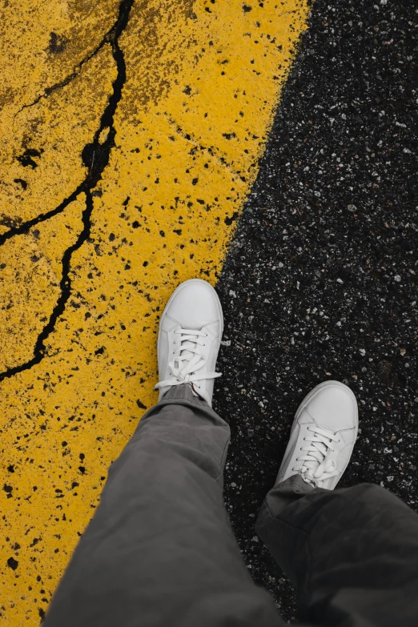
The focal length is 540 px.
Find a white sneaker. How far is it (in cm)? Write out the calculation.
Position in the image: (190, 339)
Endpoints: (193, 392), (196, 279)
Size in the image = sqrt((196 - 193)**2 + (392 - 279)**2) = 113 px
Physical size ~ 18.5 cm
Distance = focal length * physical size / size in the image = 540 * 18.5 / 113 = 88.4 cm
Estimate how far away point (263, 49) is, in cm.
84.6
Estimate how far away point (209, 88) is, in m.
0.854
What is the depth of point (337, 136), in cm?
85.4
